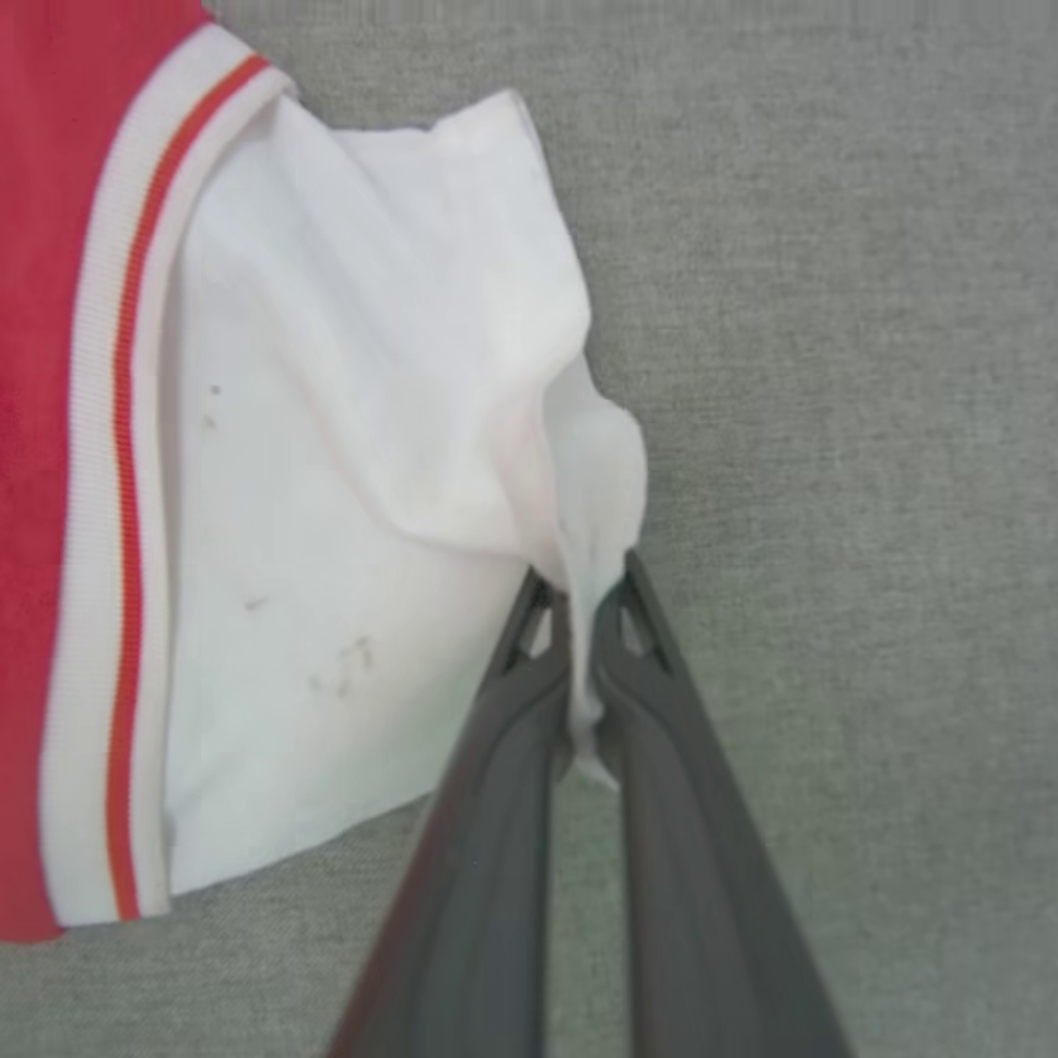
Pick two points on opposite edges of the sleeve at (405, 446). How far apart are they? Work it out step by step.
Real size ≈ 12.4 cm
Edges: (404, 802), (407, 127)
Size in the image = sqrt((407 - 404)^2 + (802 - 127)^2) = 675 px
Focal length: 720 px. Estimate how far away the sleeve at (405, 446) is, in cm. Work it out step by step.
Depth = focal length * real size / size in the image = 720 * 12.4 / 675 = 13.2 cm
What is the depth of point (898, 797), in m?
0.14
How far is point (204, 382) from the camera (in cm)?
12.4
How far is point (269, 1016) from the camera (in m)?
0.13
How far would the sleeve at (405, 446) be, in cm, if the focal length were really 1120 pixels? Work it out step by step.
Depth = focal length * real size / size in the image = 1120 * 12.4 / 675 = 20.6 cm
